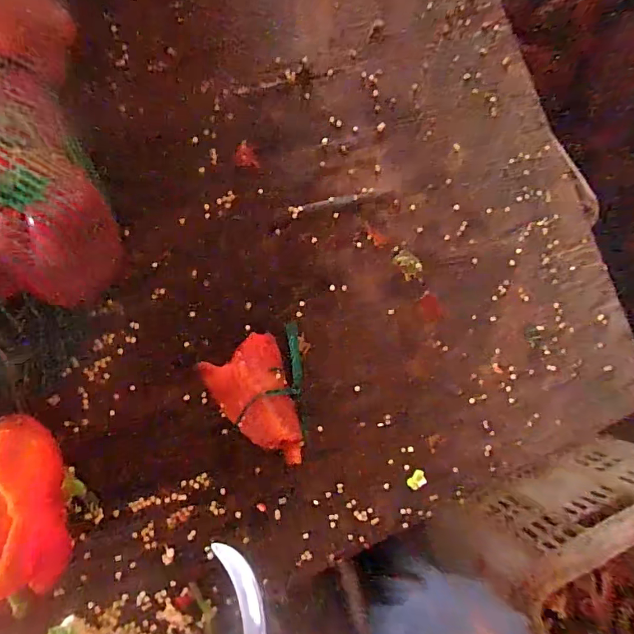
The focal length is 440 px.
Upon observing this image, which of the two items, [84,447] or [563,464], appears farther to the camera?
[563,464]

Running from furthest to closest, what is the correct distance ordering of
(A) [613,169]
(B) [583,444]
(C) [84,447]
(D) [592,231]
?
1. (B) [583,444]
2. (A) [613,169]
3. (D) [592,231]
4. (C) [84,447]

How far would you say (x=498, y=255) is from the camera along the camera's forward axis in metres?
0.44

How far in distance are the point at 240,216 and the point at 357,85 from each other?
172 mm

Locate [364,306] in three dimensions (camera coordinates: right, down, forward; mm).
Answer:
(42, -11, 407)

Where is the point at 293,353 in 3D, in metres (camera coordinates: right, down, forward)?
(-0.022, 0.031, 0.381)

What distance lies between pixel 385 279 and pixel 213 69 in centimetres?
24.8

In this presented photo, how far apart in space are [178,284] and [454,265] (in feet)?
0.85

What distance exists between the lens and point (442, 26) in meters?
0.43

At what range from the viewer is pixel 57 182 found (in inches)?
12.38

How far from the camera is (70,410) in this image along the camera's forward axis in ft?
1.12

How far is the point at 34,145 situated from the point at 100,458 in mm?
252

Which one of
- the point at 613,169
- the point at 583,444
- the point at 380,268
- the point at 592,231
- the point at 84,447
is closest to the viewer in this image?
the point at 84,447

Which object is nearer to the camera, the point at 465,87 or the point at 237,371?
the point at 237,371

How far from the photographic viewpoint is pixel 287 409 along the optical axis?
381mm

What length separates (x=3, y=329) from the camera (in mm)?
307

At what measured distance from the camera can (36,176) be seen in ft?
1.00

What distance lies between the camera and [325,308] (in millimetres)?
398

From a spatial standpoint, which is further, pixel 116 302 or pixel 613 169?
pixel 613 169

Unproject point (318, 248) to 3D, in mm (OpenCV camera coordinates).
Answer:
(0, -63, 396)

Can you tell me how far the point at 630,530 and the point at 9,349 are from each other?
0.71 meters

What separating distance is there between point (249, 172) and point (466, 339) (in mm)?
260

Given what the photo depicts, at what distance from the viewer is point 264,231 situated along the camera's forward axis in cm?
38.4
